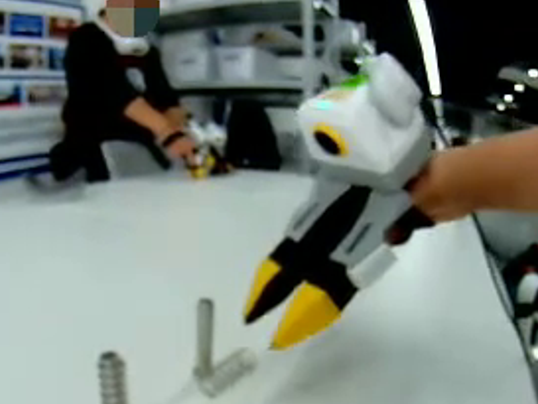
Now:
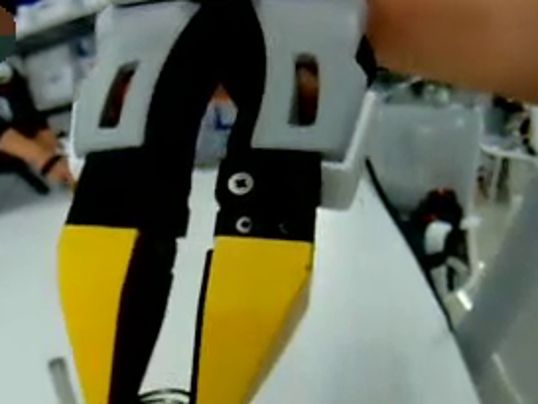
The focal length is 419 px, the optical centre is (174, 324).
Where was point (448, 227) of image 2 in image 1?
out of view
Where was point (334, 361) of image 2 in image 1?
[426, 363]
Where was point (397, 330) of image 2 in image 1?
[482, 352]
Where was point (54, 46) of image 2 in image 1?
[191, 29]
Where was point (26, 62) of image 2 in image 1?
[162, 39]
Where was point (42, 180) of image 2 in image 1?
[163, 152]
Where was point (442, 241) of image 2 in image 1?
[534, 293]
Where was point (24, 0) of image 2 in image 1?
out of view
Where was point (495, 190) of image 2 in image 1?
out of view
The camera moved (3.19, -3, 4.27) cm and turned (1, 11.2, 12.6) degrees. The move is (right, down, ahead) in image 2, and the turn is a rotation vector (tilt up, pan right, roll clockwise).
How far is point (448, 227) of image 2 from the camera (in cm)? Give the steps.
In image 1: out of view, so can't triangulate
Depth by eye ≈ 83.2 cm
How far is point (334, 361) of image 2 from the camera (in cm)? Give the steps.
In image 1: (426, 363)
Lens distortion: too large to triangulate
Depth by eye ≈ 30.4 cm
